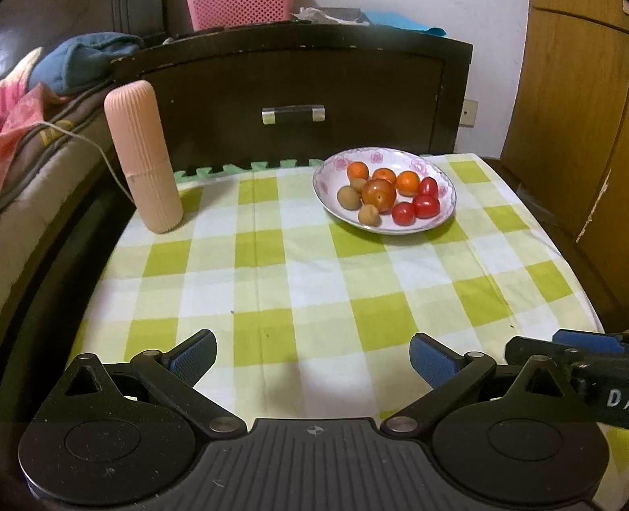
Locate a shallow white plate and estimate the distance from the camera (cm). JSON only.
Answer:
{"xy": [328, 175], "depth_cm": 39.7}

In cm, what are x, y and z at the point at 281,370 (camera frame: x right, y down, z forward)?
(-2.8, 9.5, 23.7)

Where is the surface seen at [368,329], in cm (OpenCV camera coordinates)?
(4.9, 6.7, 26.6)

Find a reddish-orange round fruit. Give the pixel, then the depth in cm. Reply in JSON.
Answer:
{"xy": [379, 194], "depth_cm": 34.1}

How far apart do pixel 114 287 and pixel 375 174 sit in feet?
1.17

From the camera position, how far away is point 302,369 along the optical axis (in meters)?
0.24

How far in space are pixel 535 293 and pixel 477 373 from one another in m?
0.28

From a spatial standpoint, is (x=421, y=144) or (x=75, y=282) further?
(x=421, y=144)

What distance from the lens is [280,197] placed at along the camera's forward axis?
15.81 inches

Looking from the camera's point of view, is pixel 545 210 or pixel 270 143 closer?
pixel 270 143

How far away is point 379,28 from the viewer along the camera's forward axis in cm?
32.4

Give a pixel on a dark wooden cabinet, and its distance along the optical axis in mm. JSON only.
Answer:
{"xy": [300, 95], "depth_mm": 396}

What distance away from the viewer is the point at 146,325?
0.854 feet

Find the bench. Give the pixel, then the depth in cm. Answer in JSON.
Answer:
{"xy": [316, 276], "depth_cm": 30.9}

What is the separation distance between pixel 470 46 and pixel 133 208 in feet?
1.88

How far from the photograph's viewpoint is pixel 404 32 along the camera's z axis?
1.068 feet

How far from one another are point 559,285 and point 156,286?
0.47 metres

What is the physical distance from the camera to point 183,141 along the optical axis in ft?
1.39

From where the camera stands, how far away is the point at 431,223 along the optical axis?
32.1 cm

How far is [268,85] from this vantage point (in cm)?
38.0

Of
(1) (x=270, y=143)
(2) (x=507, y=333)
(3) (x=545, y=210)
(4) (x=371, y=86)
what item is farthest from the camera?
(3) (x=545, y=210)
